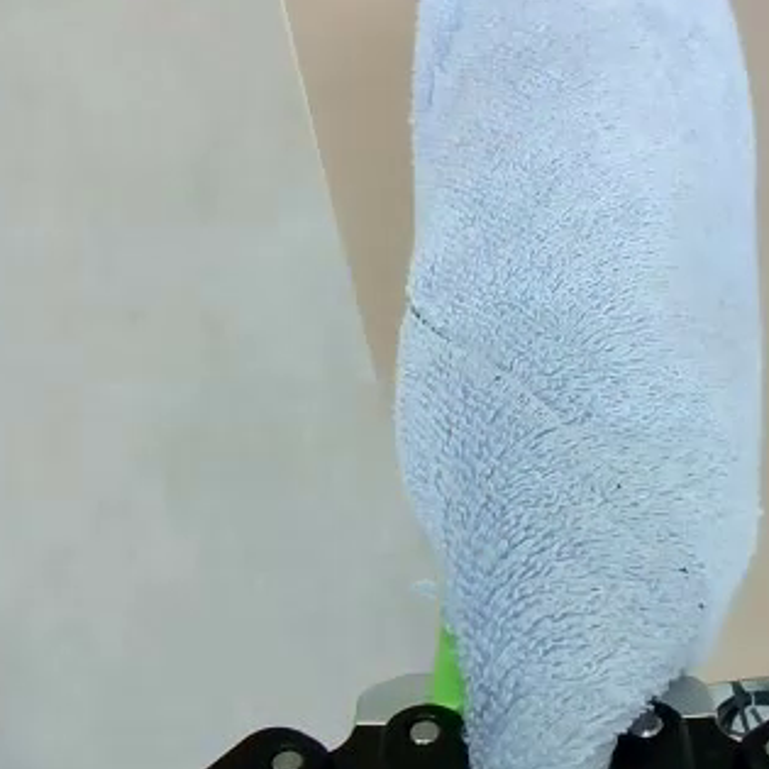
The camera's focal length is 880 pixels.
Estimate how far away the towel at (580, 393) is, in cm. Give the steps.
True size ≈ 5.7 cm
Edges: (396, 393), (760, 393)
Apparent size = 760 - 396 = 364 px
Distance = focal length × true size / apparent size = 880 × 5.7 / 364 = 13.8 cm
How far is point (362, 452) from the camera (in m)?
1.54
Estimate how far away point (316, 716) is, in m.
1.77
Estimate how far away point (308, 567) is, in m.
1.64
